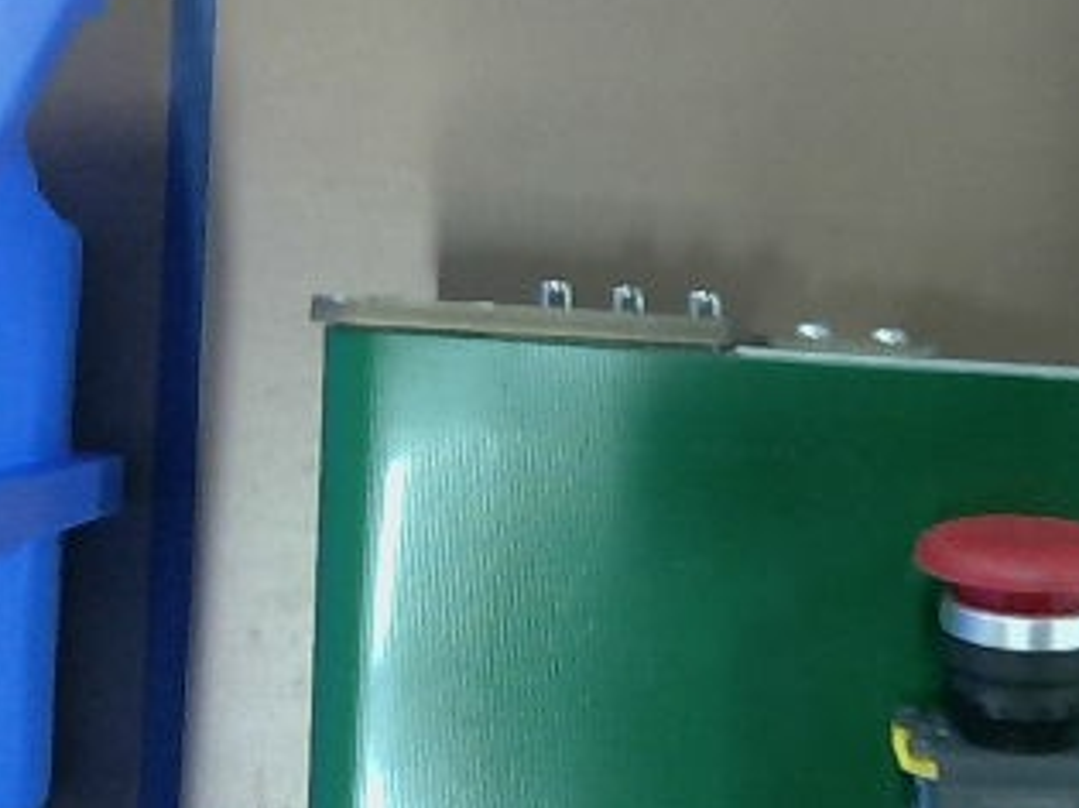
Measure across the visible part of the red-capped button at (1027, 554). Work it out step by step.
True size: about 1.8 cm
Edge pixels: (1027, 518), (1027, 614)
Size in the image = 614 - 518 = 96 px
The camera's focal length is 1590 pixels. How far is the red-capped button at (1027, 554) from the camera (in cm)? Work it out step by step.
Depth = focal length * true size / size in the image = 1590 * 1.8 / 96 = 29.8 cm
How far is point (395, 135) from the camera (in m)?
0.361
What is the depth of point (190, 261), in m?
0.365
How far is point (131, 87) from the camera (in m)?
0.360
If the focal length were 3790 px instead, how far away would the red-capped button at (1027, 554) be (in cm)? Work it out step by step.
Depth = focal length * true size / size in the image = 3790 * 1.8 / 96 = 71.1 cm
